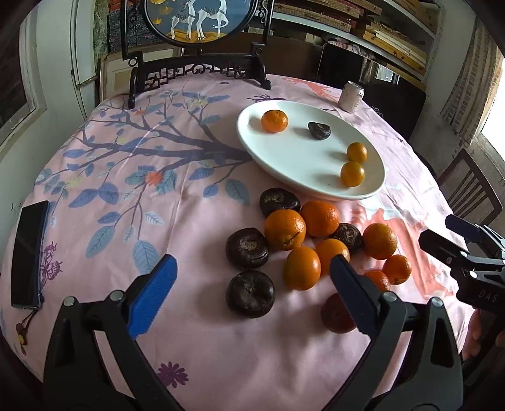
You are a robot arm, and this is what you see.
Prompt: A scanner reads this picture one horizontal line at a time, beginning with the bottom line. Which of the tangerine at (284, 226) or the dark brown round fruit at (335, 317) does it reach first?
Response: the dark brown round fruit

Prompt: Suppose the image is mirrored across its vertical midline. Is the dark brown round fruit at (335, 317) then left or right of centre?
Response: left

